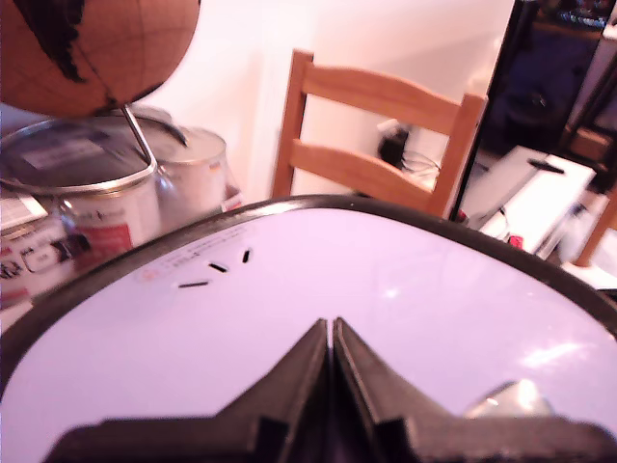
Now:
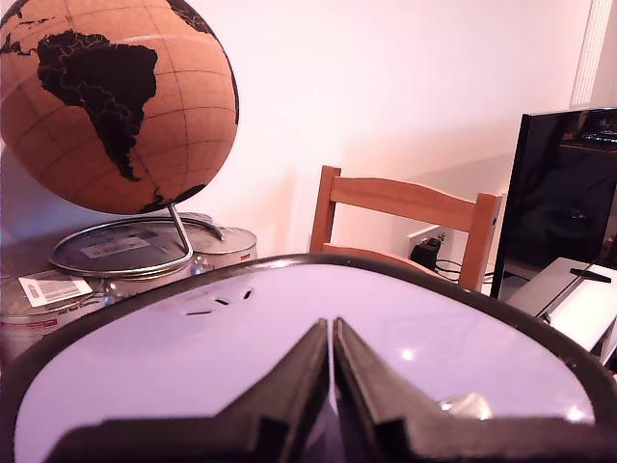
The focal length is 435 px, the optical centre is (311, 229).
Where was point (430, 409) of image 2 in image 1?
on the gripper
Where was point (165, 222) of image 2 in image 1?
[117, 120]
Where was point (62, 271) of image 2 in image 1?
[5, 187]
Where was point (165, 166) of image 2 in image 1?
[116, 63]
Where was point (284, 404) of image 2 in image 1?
on the gripper
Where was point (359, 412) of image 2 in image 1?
on the gripper
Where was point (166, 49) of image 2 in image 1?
out of view
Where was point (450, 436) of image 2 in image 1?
on the gripper
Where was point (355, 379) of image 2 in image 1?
on the gripper
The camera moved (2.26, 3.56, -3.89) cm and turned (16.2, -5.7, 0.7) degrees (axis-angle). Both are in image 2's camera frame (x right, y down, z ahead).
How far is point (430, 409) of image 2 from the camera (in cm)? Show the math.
In image 1: it moves with the camera, so can't triangulate
Depth ~ 8.0 cm
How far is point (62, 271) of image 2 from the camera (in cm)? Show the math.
In image 1: (5, 187)
Lens distortion: small
Without the rotation = (5, 187) rotated by (-16.2, 5.7, -0.7) degrees = (62, 313)
Shift in y = 313 - 271 = 42 px
Pixels from centre = 313 - 229 = 84 px
Depth = (focal length * move down - pixels from centre * move ahead) / shift = (435 * 3.56 - 84 * (-3.89)) / 42 = (1548.6 - (-326.76)) / 42 = 1875.36 / 42 = 44.7 cm
